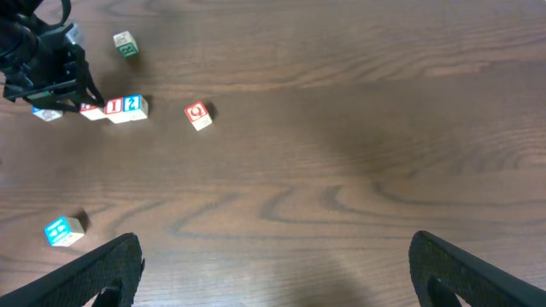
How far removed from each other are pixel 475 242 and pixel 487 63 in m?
0.316

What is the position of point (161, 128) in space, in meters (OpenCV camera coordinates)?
(-0.189, -0.043, 0.471)

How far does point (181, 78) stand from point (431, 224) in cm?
47.3

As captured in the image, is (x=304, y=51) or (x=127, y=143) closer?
(x=127, y=143)

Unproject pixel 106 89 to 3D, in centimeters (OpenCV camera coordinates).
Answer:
(-30.8, -11.9, 50.6)

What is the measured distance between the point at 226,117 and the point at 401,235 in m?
0.327

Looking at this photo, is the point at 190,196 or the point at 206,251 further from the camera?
the point at 190,196

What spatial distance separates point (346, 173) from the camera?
1.402 ft

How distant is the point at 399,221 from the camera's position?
398 mm

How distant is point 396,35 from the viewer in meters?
0.518

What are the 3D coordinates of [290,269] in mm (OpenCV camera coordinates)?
(25, 161, 383)

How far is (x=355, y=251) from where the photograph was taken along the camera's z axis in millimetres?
387

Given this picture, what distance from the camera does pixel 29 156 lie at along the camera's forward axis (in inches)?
18.25

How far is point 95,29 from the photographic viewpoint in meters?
0.560

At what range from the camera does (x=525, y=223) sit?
0.389 meters

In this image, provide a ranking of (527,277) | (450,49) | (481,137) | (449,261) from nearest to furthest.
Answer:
(449,261), (527,277), (481,137), (450,49)

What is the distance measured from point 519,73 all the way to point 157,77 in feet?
2.096

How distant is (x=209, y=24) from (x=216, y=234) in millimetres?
407

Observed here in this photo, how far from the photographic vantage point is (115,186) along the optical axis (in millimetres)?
438

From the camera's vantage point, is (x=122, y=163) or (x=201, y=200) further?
(x=122, y=163)

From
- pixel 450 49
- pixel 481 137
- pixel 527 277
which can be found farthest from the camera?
pixel 450 49

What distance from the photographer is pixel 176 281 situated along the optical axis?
0.384 m

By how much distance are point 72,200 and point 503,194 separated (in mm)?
656
